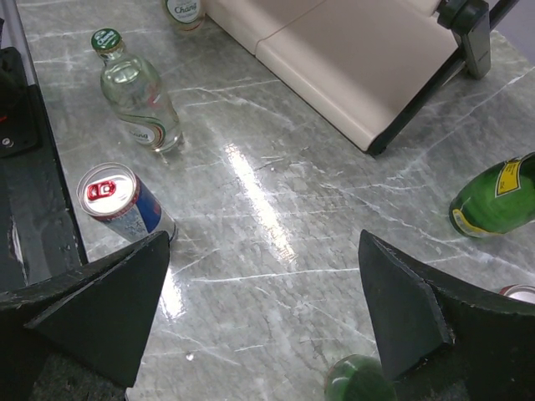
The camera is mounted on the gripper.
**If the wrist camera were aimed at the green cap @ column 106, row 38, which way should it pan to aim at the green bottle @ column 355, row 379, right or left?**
right

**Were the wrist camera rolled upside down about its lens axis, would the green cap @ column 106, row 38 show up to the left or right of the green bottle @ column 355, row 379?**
right

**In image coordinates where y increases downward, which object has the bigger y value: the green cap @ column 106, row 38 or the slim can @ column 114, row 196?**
the slim can

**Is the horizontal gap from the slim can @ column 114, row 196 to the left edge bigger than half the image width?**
no

